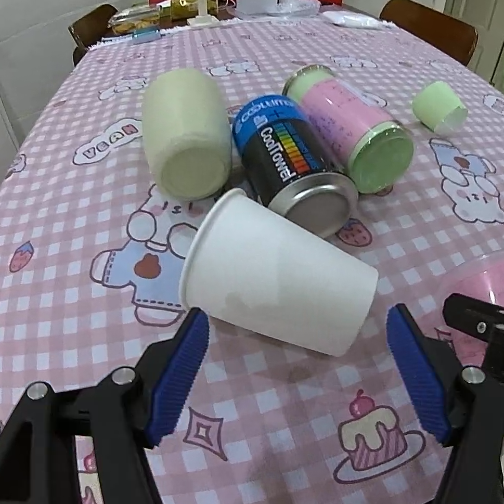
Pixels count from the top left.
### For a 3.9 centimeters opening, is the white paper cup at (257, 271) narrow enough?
Nope.

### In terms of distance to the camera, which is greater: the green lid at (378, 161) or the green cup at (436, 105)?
The green cup.

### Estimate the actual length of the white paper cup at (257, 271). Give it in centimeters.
About 8.7 centimeters.

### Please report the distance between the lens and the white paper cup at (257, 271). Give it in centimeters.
About 14.4 centimeters.

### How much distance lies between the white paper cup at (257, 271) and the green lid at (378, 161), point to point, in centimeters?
About 14.6 centimeters.

